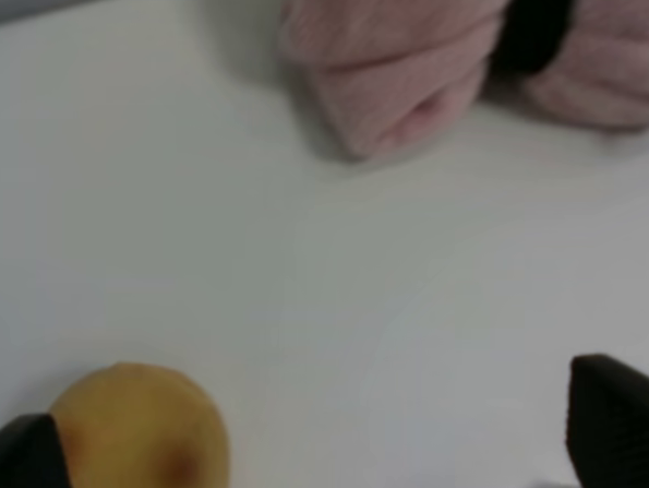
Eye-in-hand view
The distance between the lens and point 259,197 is 26.3 cm.
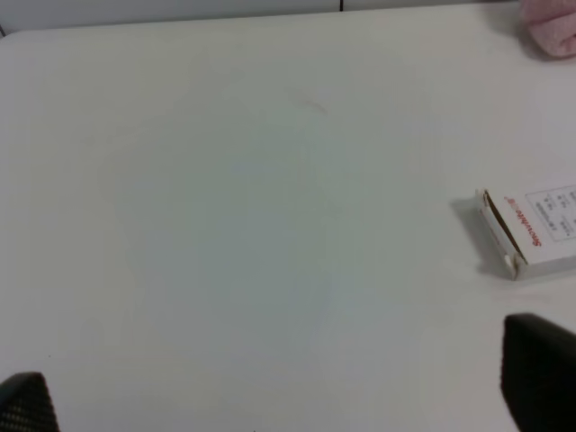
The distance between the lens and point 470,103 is 54.6 cm.
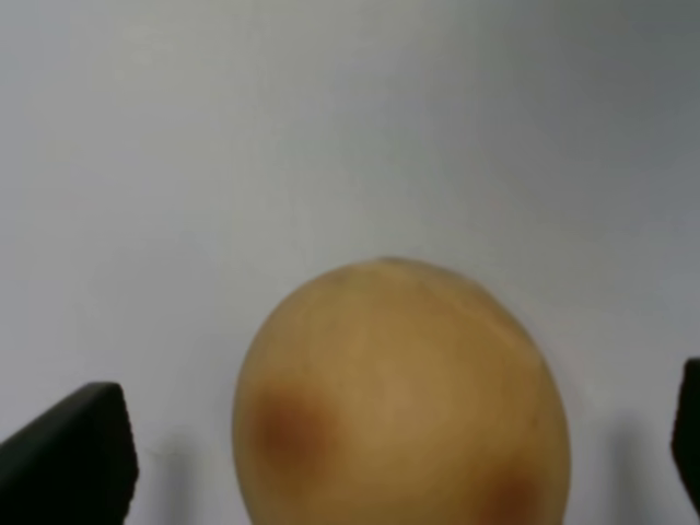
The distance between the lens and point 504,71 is 15.6 cm.
